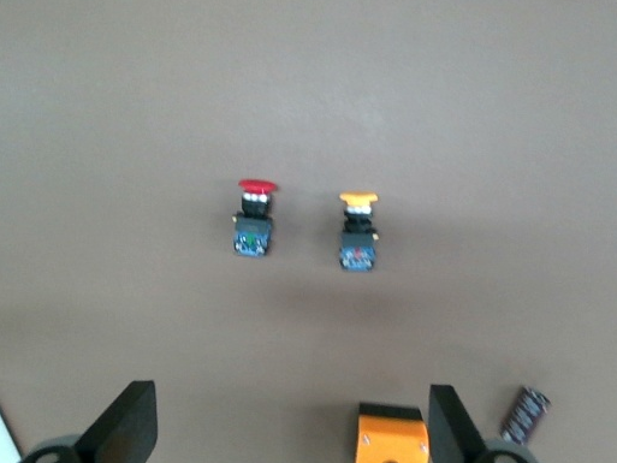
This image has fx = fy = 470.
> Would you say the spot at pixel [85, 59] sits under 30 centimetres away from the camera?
no
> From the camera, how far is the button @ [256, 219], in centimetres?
48.7
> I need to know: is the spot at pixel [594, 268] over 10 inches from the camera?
yes
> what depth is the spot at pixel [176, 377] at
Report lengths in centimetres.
55.1
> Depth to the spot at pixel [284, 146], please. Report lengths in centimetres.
49.7
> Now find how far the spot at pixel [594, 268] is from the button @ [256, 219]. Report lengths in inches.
14.4
